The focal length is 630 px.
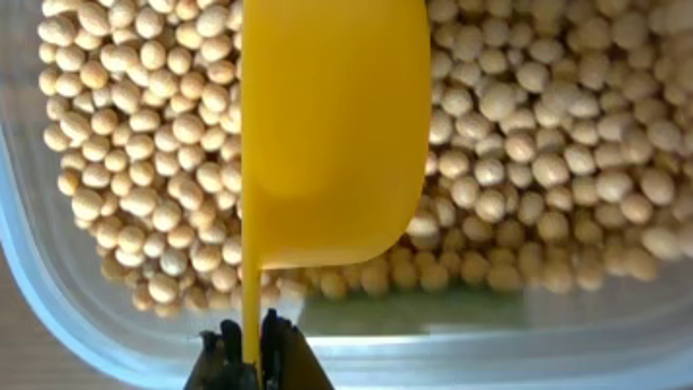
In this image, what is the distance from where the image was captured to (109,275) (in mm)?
147

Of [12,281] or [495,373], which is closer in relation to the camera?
[495,373]

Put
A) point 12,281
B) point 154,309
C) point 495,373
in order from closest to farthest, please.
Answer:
point 495,373
point 154,309
point 12,281

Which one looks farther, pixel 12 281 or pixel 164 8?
pixel 12 281

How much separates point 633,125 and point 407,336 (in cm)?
6.2

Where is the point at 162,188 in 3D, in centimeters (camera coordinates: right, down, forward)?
(-4.4, -0.2, 14.6)

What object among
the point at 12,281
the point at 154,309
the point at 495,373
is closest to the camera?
the point at 495,373

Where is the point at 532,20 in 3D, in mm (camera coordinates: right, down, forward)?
(40, -38, 144)

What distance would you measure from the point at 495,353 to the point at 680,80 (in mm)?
62

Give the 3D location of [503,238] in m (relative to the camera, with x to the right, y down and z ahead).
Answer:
(0.033, 0.009, 0.148)

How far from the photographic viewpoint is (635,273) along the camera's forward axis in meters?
0.13

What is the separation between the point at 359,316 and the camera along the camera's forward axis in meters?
0.14

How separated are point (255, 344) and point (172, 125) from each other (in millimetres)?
72

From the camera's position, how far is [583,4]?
138mm

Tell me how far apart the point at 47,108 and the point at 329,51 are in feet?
0.26

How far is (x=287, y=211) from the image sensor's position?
0.10 m

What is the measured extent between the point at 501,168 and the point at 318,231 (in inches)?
2.39

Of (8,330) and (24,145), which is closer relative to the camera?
(24,145)

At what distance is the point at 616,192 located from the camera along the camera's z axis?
0.450ft

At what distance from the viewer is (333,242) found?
10.1 centimetres

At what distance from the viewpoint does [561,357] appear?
126 millimetres

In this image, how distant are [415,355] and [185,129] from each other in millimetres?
69

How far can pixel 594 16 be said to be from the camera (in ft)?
0.45
